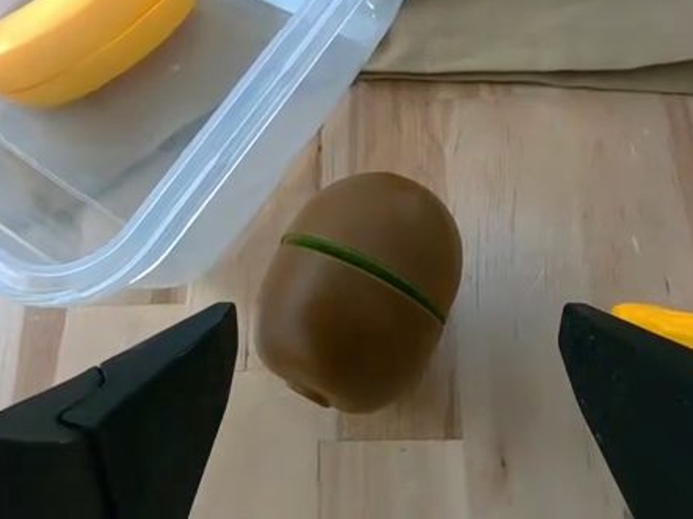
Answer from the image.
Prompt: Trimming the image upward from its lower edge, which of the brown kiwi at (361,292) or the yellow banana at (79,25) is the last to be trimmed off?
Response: the yellow banana

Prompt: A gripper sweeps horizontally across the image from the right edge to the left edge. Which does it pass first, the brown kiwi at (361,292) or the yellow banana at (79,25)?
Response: the brown kiwi

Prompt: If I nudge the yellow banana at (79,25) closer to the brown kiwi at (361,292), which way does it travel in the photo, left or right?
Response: right

